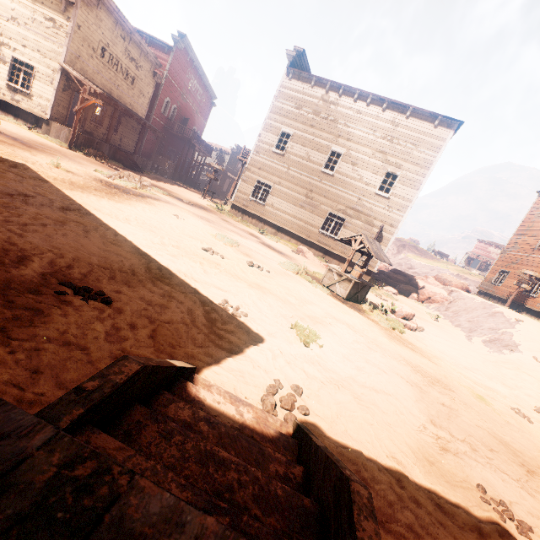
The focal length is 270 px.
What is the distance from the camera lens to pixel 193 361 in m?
2.76

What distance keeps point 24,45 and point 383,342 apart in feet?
77.2

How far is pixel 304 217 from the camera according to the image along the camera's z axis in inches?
775

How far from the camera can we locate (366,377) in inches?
165

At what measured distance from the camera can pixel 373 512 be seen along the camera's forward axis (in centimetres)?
106

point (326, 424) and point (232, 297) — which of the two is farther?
point (232, 297)

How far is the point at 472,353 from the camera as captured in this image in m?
10.3

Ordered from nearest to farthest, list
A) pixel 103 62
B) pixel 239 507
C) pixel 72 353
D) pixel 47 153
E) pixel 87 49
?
pixel 239 507, pixel 72 353, pixel 47 153, pixel 87 49, pixel 103 62

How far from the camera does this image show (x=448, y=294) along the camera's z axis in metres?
21.0

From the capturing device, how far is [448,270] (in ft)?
158

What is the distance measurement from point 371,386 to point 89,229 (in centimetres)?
557

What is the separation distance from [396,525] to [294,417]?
1.03m

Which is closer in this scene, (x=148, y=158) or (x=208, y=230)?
(x=208, y=230)

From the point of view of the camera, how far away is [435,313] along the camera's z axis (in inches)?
691

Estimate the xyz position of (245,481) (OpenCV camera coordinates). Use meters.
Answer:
(-0.11, 0.96, 1.23)

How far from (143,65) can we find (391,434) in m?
28.8

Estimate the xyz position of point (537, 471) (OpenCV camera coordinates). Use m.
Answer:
(3.86, 2.91, 3.90)

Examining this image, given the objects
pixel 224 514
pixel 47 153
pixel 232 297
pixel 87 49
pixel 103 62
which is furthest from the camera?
pixel 103 62

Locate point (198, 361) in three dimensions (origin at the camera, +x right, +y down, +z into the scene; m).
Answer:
(-0.73, 0.94, 2.78)

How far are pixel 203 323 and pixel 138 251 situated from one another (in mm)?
2445

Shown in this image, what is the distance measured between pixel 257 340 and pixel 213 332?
0.67m

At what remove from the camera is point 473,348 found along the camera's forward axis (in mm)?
11898

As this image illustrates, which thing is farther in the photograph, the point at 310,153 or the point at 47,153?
the point at 310,153
